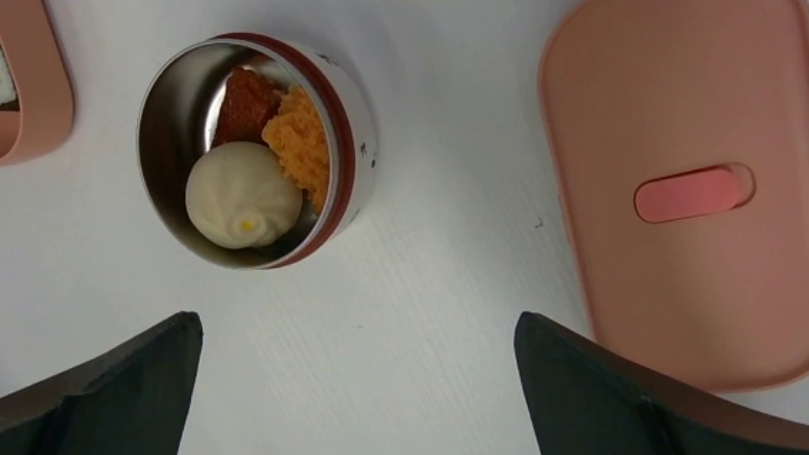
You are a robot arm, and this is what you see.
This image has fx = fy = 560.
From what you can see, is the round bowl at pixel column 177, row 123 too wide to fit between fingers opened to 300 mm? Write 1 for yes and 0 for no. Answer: 0
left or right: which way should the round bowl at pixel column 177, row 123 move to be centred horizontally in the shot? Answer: Right
